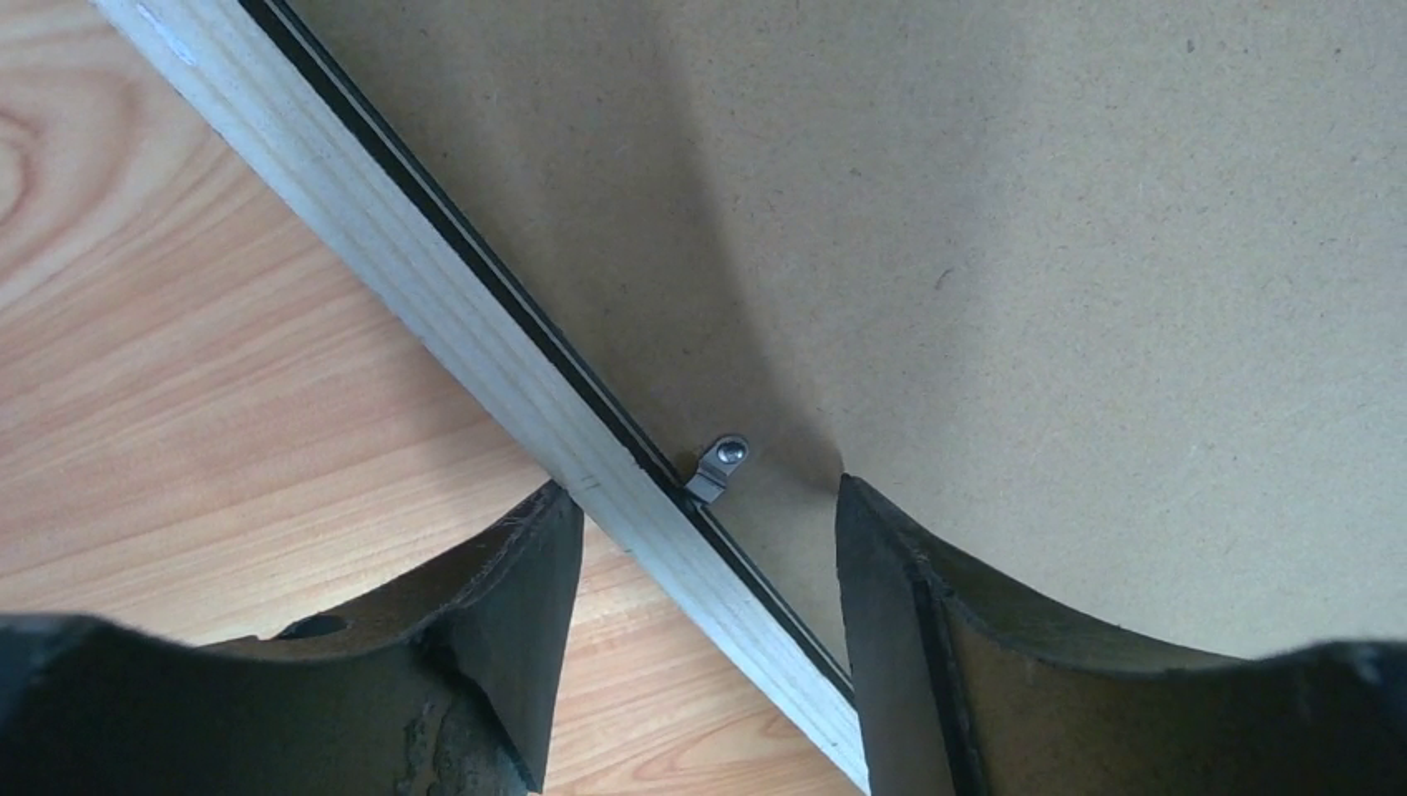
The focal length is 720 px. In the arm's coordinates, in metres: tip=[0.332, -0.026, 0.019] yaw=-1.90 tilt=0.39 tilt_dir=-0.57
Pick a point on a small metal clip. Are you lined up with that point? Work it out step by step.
Small metal clip: at (725, 455)
Spot straight below the gripper: (709, 489)
Gap right in the image ≈ 0.003 m
Gap up in the image ≈ 0.007 m
Image right, in the arm's axes = (cos(yaw), sin(yaw)) = (cos(-1.90), sin(-1.90)) = (-0.323, -0.946)
Image up, in the arm's axes = (-sin(yaw), cos(yaw)) = (0.946, -0.323)
Move = gap right * image right + gap up * image up = 0.003 * (-0.323, -0.946) + 0.007 * (0.946, -0.323) = (0.006, -0.005) m
New position = tip + move = (0.332, -0.026) + (0.006, -0.005) = (0.338, -0.031) m
Distance to move = sqrt(0.006^2 + (-0.005)^2) = 0.008 m
Lined up (within 0.02 m)? 0.008 < 0.02, so yes
